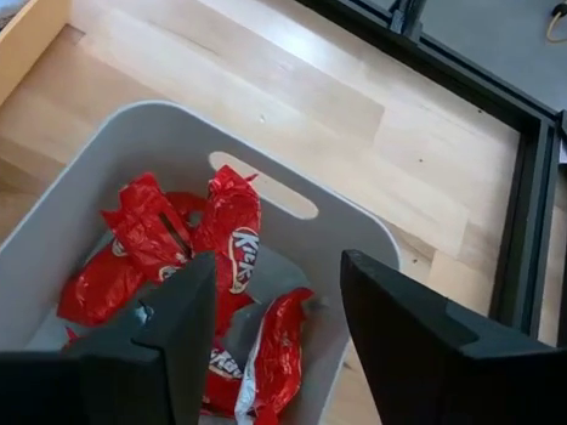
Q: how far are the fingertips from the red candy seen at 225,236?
7.7 centimeters

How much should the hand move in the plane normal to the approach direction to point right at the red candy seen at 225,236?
left: 2.3 centimeters and down: 2.2 centimeters

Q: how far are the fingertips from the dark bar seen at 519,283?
22.2 centimeters

